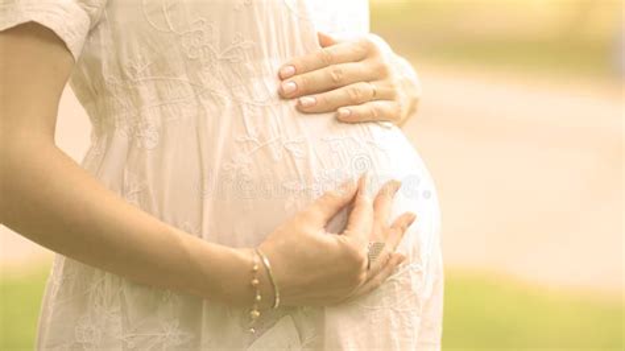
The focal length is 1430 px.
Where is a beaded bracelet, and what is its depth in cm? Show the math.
Pixel: (256, 294)
Edge pixels: (253, 333), (255, 254)
Apparent size = √((255 − 253)² + (333 − 254)²) = 79 px
Real size ≈ 7.5 cm
Depth = focal length × real size / apparent size = 1430 × 7.5 / 79 = 135.8 cm
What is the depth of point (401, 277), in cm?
143.4
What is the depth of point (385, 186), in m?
1.450
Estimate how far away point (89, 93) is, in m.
1.428
